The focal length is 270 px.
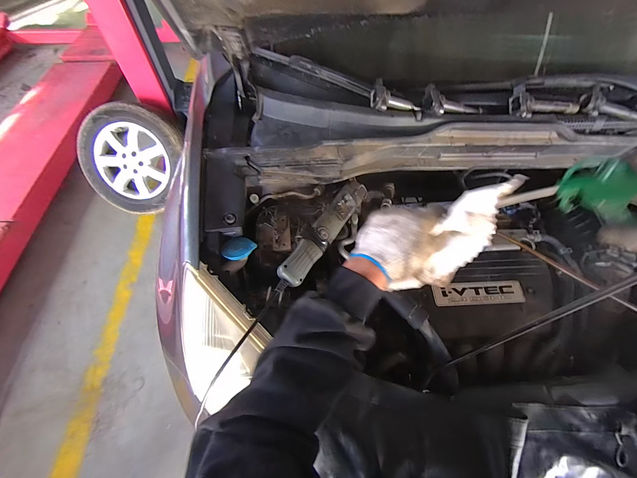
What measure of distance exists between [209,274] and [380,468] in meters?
0.420

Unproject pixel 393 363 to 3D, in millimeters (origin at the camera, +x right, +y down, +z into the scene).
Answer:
(161, 267, 590)

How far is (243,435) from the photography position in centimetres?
27.6

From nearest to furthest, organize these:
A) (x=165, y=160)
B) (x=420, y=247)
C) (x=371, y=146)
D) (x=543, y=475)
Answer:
1. (x=420, y=247)
2. (x=543, y=475)
3. (x=371, y=146)
4. (x=165, y=160)

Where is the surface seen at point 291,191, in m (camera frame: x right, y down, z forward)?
(-0.065, -0.116, 0.671)

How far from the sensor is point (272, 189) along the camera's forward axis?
0.657 m

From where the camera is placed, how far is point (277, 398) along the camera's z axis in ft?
0.982

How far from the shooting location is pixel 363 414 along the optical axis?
44.3 cm

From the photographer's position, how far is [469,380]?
0.666 meters

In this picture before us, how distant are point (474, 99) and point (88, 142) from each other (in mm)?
2231

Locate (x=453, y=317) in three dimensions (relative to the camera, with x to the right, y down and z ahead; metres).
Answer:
(0.309, 0.179, 0.629)

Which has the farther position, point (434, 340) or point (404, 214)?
point (434, 340)

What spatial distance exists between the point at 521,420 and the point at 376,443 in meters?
0.223

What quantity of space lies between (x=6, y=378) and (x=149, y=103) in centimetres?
179.4

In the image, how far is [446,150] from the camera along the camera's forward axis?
2.216 feet

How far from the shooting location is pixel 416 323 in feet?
1.762

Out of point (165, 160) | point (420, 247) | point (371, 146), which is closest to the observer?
point (420, 247)

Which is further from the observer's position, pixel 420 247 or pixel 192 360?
pixel 192 360

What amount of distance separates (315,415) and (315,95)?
26.41 inches

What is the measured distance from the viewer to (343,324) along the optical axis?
327 mm

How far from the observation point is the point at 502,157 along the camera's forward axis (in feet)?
2.314

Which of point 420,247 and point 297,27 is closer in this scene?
point 420,247

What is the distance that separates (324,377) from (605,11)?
32.29 inches
